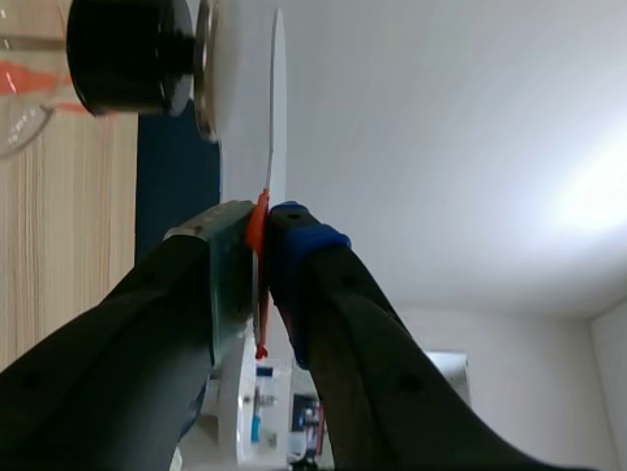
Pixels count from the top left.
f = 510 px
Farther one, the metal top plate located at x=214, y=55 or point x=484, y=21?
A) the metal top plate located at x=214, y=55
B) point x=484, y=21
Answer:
B
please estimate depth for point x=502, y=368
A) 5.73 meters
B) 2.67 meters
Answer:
B
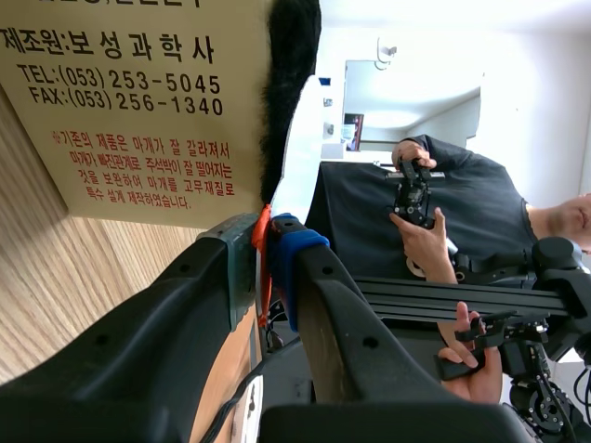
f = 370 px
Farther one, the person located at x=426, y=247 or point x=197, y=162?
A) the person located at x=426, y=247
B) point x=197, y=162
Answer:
A
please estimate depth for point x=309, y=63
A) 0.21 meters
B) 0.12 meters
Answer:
B
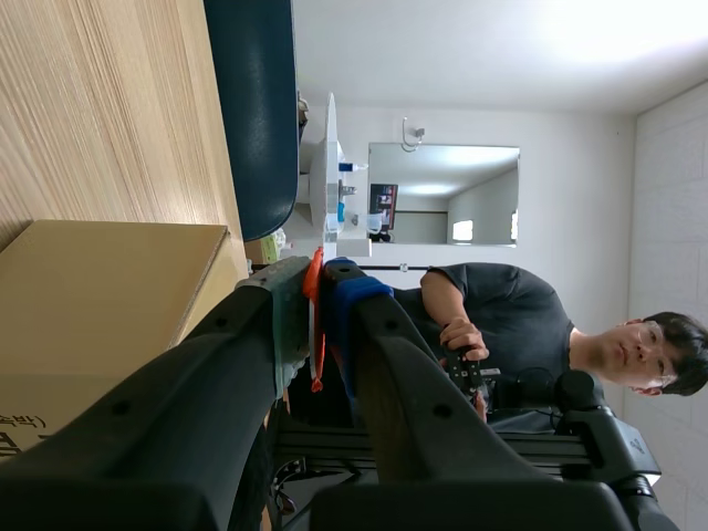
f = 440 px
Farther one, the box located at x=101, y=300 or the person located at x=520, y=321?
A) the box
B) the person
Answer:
B
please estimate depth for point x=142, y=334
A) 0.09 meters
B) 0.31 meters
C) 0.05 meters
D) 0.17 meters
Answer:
D
